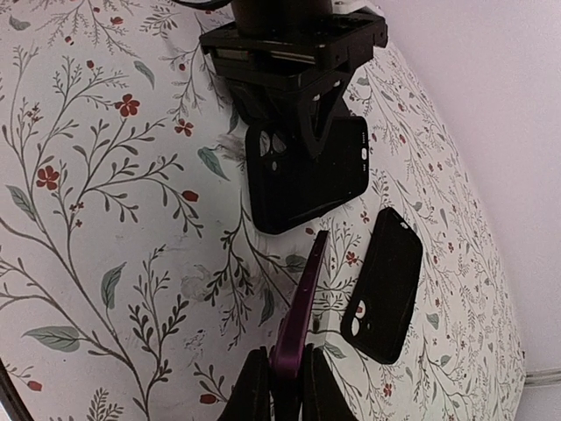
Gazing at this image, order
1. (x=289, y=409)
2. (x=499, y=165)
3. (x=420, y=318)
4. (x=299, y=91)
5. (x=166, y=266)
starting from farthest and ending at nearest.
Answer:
(x=499, y=165) > (x=420, y=318) > (x=166, y=266) > (x=299, y=91) > (x=289, y=409)

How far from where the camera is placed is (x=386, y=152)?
0.35 metres

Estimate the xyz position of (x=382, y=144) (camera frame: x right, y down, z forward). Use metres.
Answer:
(0.126, -0.081, 0.355)

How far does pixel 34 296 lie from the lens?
120 millimetres

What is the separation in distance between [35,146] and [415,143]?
0.46 m

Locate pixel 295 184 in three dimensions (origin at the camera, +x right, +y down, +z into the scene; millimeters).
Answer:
(11, -18, 226)

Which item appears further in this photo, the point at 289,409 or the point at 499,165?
the point at 499,165

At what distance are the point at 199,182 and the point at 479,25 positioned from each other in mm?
611

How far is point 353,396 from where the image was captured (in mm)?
213

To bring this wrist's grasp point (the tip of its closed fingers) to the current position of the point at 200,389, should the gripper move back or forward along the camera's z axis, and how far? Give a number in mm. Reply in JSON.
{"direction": "forward", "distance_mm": 61}

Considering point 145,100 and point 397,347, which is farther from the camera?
point 397,347

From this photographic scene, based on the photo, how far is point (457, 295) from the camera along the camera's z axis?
1.170 feet

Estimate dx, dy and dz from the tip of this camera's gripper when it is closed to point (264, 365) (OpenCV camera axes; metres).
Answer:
(-0.006, -0.008, -0.017)

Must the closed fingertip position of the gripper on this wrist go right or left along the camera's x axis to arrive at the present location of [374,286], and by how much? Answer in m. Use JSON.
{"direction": "right", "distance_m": 0.084}

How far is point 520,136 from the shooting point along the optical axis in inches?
17.59

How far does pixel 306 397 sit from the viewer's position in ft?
0.21

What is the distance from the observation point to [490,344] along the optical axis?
391mm

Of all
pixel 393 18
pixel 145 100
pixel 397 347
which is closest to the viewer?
pixel 145 100

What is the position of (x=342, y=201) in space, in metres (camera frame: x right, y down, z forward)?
(0.055, -0.007, 0.267)

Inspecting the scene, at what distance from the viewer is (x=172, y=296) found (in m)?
0.17

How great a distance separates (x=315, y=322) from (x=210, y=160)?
144 millimetres

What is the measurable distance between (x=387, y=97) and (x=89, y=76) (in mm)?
393

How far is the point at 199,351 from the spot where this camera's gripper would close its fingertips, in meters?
0.09

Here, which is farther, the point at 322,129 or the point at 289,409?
the point at 322,129

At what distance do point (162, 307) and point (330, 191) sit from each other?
0.16 metres

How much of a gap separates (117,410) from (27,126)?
18.2cm

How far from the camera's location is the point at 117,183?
0.17 meters
